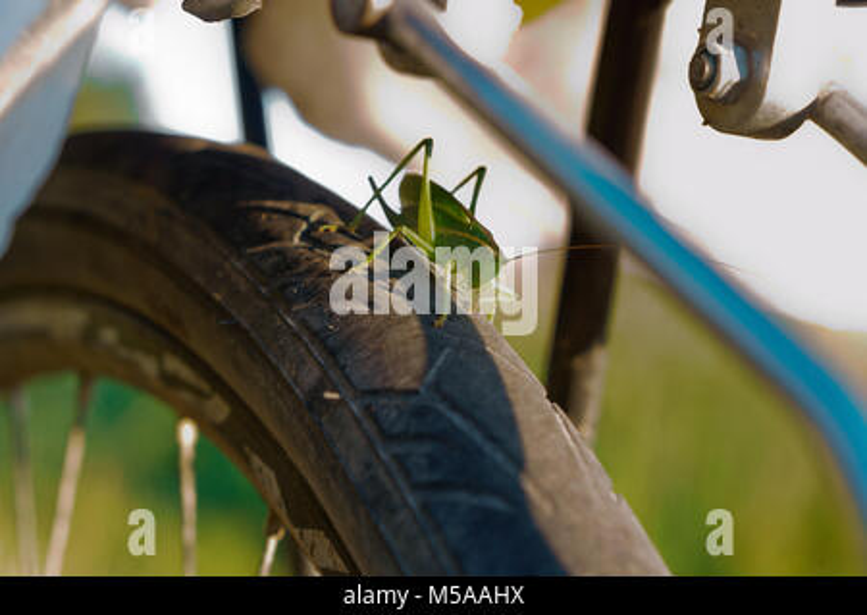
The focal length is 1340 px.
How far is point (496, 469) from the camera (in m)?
0.20
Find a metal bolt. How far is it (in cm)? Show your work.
Position in the image: (719, 72)
Edges: (690, 83), (748, 60)
Size in pixels = √((748 − 690)² + (83 − 60)²) = 62 px
Actual size ≈ 1.0 cm
Distance = focal length × actual size / size in pixels = 1340 × 1.0 / 62 = 21.6 cm
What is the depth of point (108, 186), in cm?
27.7
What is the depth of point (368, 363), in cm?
21.9
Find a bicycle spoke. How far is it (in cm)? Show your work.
Position in the image: (68, 481)
Edges: (52, 575), (87, 376)
Size in pixels = √((87 − 52)² + (575 − 376)²) = 202 px
Actual size ≈ 5.0 cm
Distance = focal length × actual size / size in pixels = 1340 × 5.0 / 202 = 33.2 cm
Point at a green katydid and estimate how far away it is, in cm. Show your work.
Position in the image: (442, 220)
Edges: (372, 197), (731, 267)
Size in pixels = √((731 − 372)² + (267 − 197)²) = 366 px
Actual size ≈ 7.6 cm
Distance = focal length × actual size / size in pixels = 1340 × 7.6 / 366 = 27.8 cm
